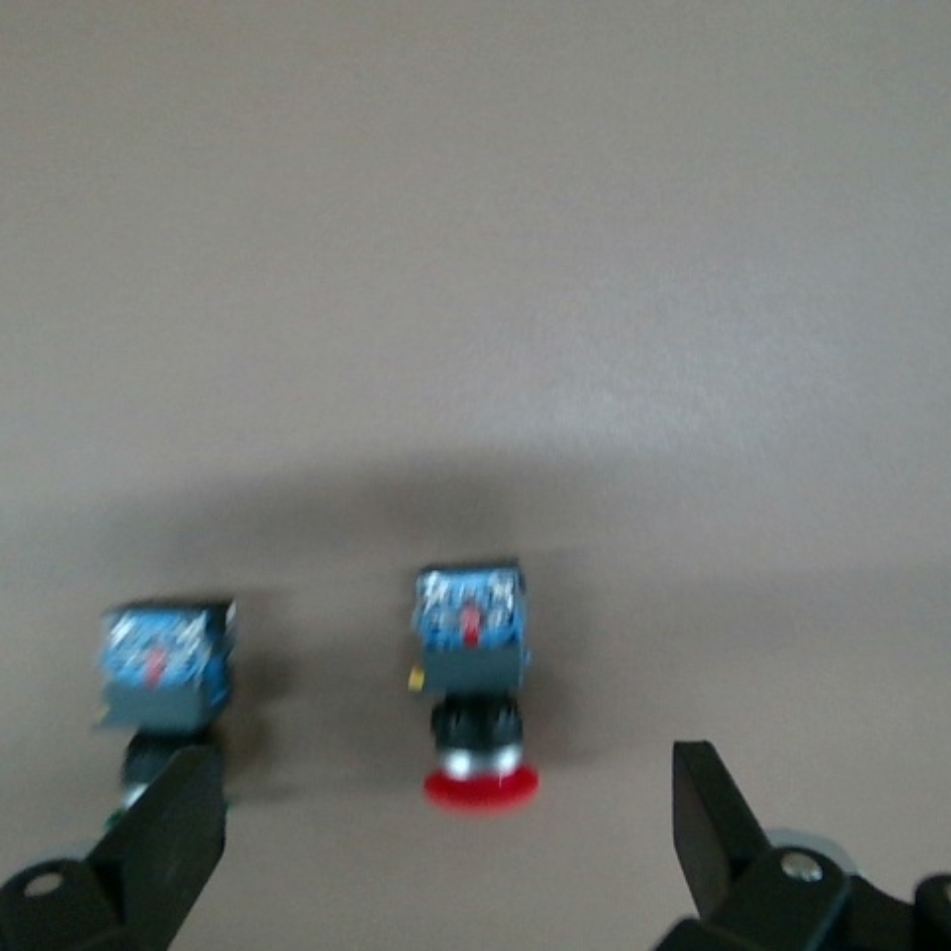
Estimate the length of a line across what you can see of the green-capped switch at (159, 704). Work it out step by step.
Physical size ≈ 3.9 cm
Opposite edges: (104, 704), (226, 704)
Size in pixels = 226 - 104 = 122 px
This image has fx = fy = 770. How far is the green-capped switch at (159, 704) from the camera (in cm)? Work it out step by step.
Distance = focal length * physical size / size in pixels = 770 * 3.9 / 122 = 24.6 cm
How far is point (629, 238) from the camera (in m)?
0.27
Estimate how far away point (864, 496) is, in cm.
27.0
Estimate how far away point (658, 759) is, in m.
0.28
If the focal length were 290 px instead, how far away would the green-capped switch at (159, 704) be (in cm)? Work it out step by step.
Distance = focal length * physical size / size in pixels = 290 * 3.9 / 122 = 9.3 cm
